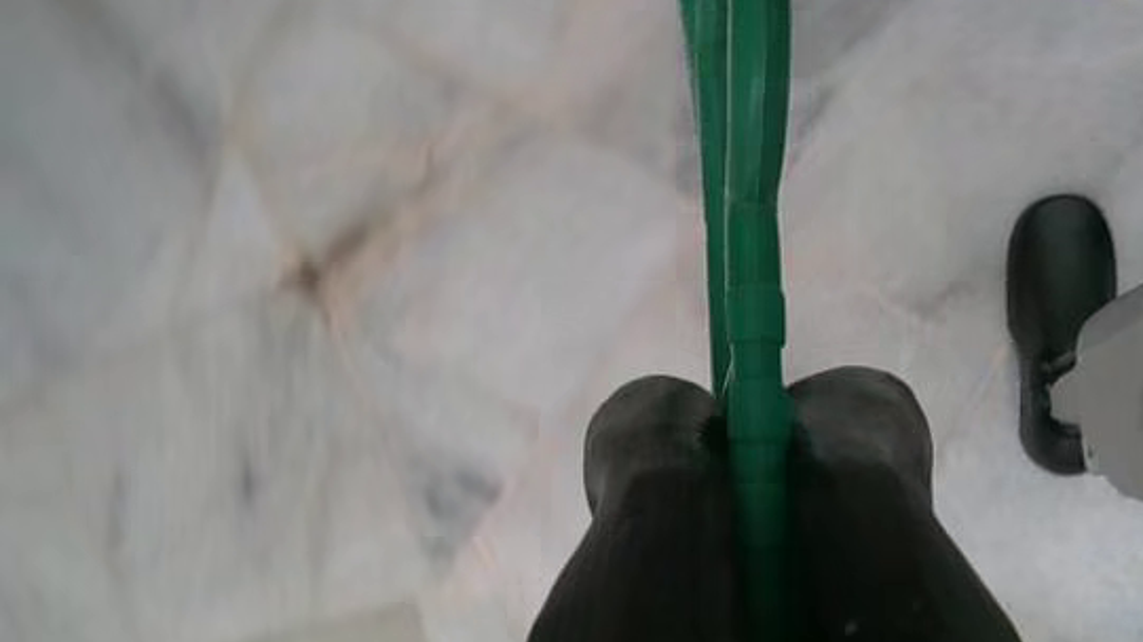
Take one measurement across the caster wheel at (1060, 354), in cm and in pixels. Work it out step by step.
Actual span ≈ 18.5 cm
Edges: (1060, 197), (1060, 474)
Span in the image = 474 - 197 = 277 px
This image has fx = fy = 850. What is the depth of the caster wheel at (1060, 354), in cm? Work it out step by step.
Depth = focal length × actual span / span in the image = 850 × 18.5 / 277 = 56.8 cm
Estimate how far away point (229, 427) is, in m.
0.799
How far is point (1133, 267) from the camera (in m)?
0.579
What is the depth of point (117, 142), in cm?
83.1
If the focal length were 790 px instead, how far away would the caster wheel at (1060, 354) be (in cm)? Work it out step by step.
Depth = focal length × actual span / span in the image = 790 × 18.5 / 277 = 52.8 cm
